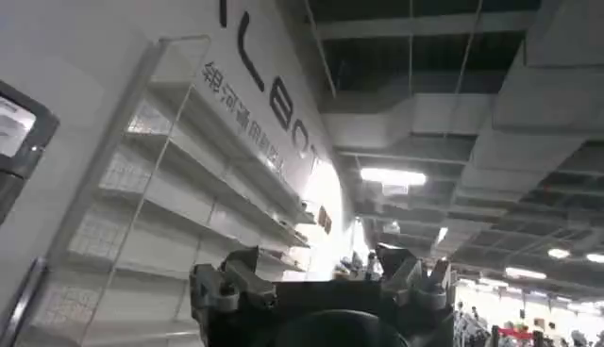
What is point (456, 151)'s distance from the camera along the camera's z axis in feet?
18.67

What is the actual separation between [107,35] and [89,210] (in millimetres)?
895

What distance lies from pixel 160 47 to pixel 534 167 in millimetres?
5770

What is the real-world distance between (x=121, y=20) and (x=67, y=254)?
1.22 m

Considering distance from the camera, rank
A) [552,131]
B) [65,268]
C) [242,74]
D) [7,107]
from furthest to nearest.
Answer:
[552,131]
[242,74]
[65,268]
[7,107]

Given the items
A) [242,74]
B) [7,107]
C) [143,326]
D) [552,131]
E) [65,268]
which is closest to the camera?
[7,107]

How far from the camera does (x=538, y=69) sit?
3490 mm

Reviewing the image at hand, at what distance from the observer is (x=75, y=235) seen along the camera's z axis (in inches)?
55.80

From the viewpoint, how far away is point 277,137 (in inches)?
142.87

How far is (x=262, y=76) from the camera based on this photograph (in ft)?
10.42

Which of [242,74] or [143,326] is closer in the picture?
[143,326]

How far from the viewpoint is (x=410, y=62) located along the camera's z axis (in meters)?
4.67

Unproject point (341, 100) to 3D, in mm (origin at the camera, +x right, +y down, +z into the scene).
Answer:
(581, -1302, 5146)

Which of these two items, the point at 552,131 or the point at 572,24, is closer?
the point at 572,24

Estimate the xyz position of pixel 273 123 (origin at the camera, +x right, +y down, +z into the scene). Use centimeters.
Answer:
(-36.4, -63.1, 349.4)

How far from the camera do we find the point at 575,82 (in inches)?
138.42

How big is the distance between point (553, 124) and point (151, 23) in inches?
192.31

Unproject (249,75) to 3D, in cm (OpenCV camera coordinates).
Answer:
(-52.9, -97.6, 293.8)

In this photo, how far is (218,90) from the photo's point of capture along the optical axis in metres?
2.52

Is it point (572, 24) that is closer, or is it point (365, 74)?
point (572, 24)

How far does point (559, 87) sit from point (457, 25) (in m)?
1.39

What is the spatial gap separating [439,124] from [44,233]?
5.30 m

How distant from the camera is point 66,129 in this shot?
1432mm
